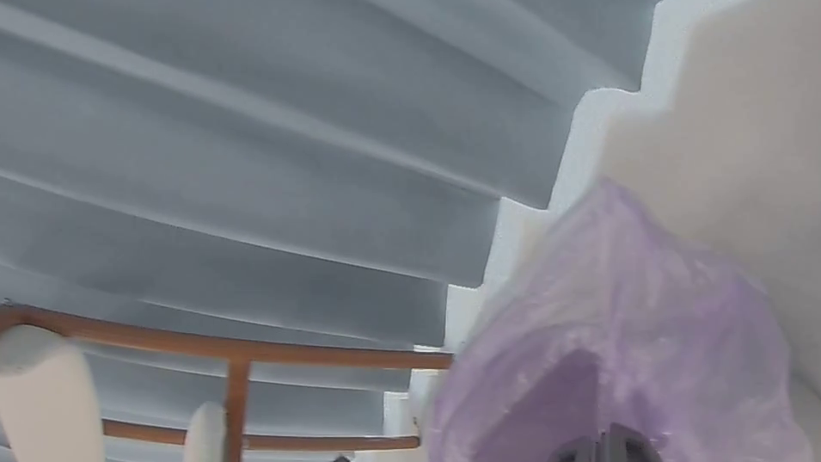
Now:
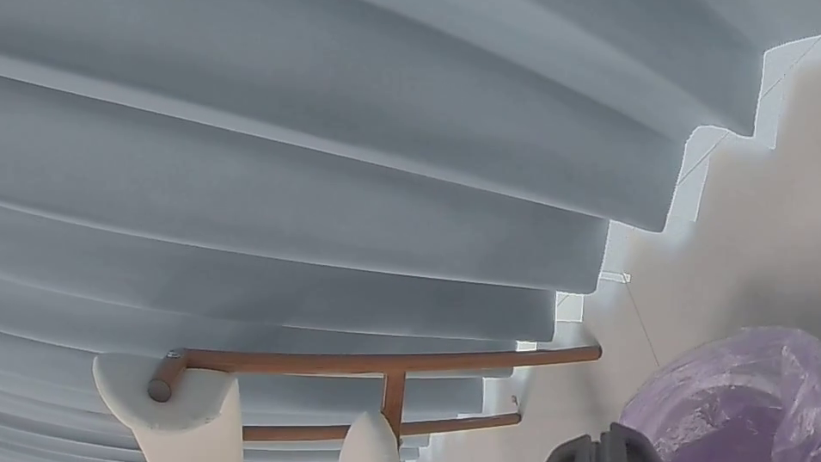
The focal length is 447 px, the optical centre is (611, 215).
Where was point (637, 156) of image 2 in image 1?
[513, 114]
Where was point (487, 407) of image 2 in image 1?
[388, 427]
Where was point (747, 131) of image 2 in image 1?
[636, 86]
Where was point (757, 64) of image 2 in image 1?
[648, 16]
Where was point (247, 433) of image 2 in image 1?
[108, 427]
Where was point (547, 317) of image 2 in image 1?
[437, 317]
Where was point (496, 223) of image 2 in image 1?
[360, 191]
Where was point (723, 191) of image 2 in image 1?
[620, 160]
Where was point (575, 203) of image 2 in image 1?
[438, 162]
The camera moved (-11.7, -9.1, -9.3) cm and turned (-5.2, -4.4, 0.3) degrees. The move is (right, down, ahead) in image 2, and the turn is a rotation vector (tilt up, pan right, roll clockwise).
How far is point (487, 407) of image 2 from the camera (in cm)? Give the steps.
Match in image 1: (388, 427)
Lens distortion: too large to triangulate
Depth by eye ≈ 111.4 cm
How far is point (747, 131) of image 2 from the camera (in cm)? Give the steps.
Match in image 1: (636, 86)
Lens distortion: small
Corrected for the turn = (636, 86) rotated by (5.2, 4.4, -0.3) degrees = (671, 39)
Disparity in y = 39 - 131 = -92 px
Pixels from centre = 39 - 215 = -176 px
Depth = (focal length · move down - pixels from centre · move ahead) / disparity = (447 · (-9.1) - (-176) · (-9.3)) / (-92) = (-4067.7 - 1636.8) / (-92) = -5704.5 / (-92) = 62.0 cm
